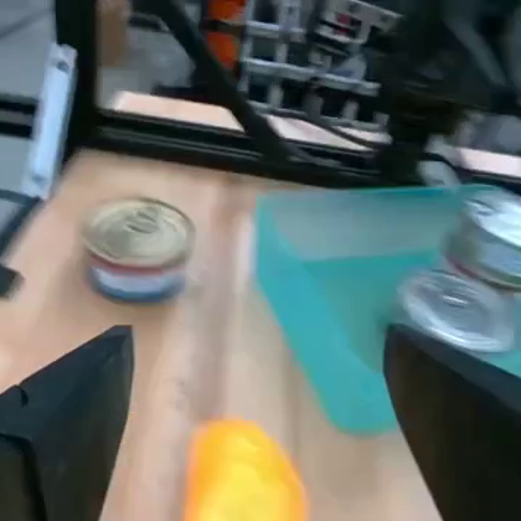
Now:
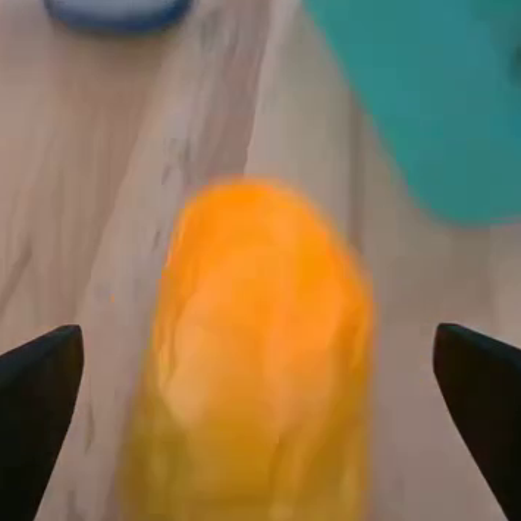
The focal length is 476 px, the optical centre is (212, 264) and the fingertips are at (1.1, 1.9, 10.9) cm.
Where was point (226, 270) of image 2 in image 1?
[225, 477]
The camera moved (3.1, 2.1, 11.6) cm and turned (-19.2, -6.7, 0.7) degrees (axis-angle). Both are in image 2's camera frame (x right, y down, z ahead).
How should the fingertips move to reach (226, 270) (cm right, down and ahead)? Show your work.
Match in image 1: (225, 477)
Lens distortion: small
Corrected for the turn = (225, 477) rotated by (19.2, 6.7, -0.7) degrees = (280, 305)
Parallax in x = 280 - 226 = 54 px
Pixels from centre = 280 - 212 = 68 px
Depth = (focal length * move right - pixels from centre * move ahead) / parallax = (476 * 3.1 - 68 * 11.6) / 54 = (1475.6 - 788.8) / 54 = 686.8 / 54 = 12.7 cm
Right of the camera = (x - centre x) * depth / focal length = (226 - 212) * 12.7 / 476 = 0.4 cm
Down from the camera = (y - centre y) * depth / focal length = (270 - 264) * 12.7 / 476 = 0.2 cm
Offset = (right, down, depth) - fingertips = (0.4, 0.2, 12.7) - (1.1, 1.9, 10.9) = (-0.7, -1.7, 1.8) cm
Between the fingers? no
